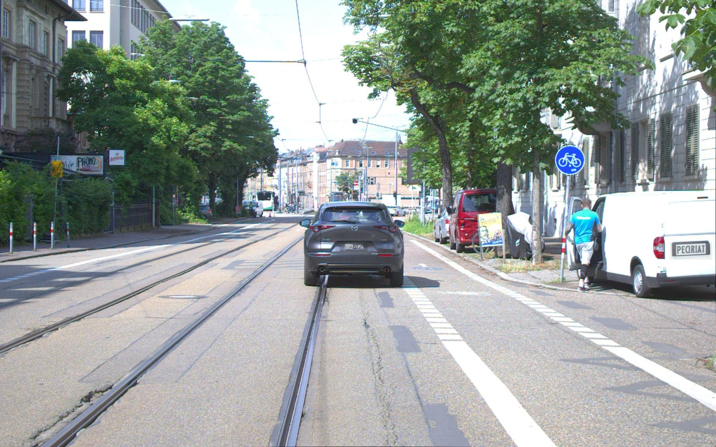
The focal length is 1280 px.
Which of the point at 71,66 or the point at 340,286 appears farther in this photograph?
the point at 71,66

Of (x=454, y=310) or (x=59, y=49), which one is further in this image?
(x=59, y=49)

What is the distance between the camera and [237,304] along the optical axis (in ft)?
61.5

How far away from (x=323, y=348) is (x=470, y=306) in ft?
19.0

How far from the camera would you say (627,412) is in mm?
9443

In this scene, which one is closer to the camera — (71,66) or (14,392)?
(14,392)

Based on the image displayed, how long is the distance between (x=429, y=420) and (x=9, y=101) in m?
57.7

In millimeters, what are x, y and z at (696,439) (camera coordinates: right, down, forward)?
(2256, 1452, 8456)

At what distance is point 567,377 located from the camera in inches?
440

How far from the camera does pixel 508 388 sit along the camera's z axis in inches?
411

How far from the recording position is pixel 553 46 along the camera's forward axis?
29.1 meters

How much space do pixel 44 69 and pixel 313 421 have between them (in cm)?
6371

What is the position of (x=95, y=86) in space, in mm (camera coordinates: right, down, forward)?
(-15000, -7554, 73591)

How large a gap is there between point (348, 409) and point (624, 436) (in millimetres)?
2031

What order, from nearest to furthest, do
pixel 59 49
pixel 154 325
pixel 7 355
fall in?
pixel 7 355, pixel 154 325, pixel 59 49

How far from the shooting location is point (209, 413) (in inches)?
359

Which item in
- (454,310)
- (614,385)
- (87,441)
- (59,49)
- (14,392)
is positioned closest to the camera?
(87,441)

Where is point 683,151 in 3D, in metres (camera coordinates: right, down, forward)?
(8.55, -1.75, 33.31)

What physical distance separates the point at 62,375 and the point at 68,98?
6782cm

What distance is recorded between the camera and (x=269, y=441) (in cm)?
807

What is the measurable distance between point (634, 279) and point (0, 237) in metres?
22.0

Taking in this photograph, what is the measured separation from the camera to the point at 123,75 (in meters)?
70.1

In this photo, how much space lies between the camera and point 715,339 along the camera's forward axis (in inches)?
592
